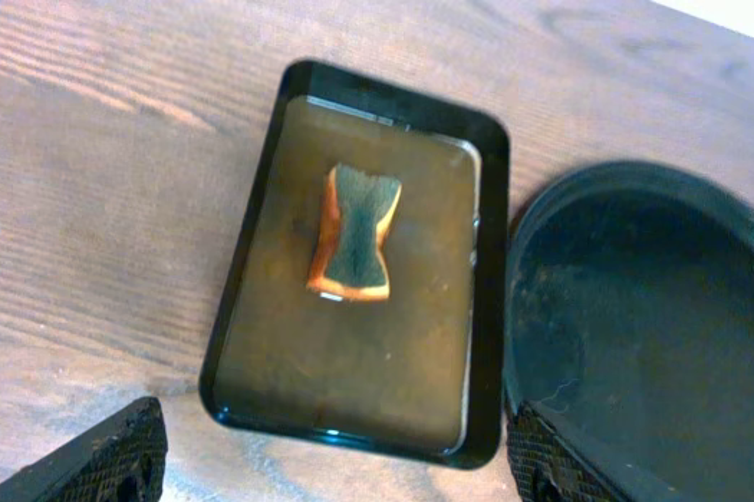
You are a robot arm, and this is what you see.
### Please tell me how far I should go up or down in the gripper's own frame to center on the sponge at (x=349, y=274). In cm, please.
down by 7.4

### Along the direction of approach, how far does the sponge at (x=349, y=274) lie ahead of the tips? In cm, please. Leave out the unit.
20.5

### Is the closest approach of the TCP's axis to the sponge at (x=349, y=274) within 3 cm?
No.

